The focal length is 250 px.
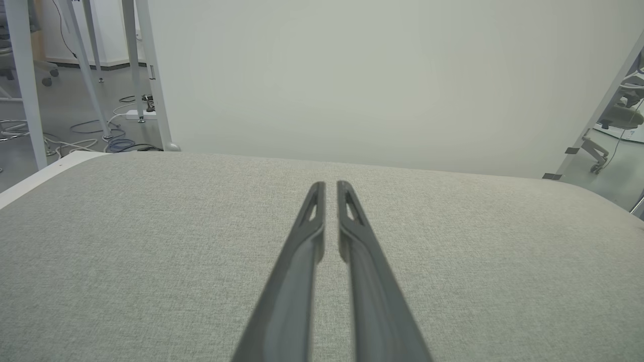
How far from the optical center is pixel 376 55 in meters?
0.583

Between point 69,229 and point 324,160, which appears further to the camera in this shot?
point 324,160

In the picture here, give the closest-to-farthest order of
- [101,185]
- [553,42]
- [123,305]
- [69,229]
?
[123,305] → [69,229] → [101,185] → [553,42]

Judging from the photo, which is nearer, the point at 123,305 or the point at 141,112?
the point at 123,305

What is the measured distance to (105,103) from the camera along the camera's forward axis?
5.321 ft

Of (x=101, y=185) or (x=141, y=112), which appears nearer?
(x=101, y=185)

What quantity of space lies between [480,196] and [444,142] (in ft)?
1.030

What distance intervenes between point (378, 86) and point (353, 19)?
0.163m

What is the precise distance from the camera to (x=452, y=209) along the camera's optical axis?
0.364 metres

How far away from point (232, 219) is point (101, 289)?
0.132m

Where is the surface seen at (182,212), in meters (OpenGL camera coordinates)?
(-0.170, -0.049, -0.297)

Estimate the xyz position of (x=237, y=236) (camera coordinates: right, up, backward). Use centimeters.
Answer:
(-9.4, -7.2, -27.4)

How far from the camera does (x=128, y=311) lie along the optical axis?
194 millimetres

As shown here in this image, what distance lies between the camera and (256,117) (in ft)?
2.197

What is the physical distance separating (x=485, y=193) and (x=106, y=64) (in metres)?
3.221

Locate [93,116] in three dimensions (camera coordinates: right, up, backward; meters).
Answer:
(-1.376, 0.333, -1.429)

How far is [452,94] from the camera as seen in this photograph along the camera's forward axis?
62.4 centimetres

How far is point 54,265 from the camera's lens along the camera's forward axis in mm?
219

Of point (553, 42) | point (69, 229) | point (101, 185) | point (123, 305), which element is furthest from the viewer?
point (553, 42)

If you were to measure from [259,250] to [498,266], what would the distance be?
0.271m

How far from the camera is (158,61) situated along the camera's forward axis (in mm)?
600

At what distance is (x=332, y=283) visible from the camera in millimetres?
235

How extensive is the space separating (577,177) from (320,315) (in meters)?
2.080
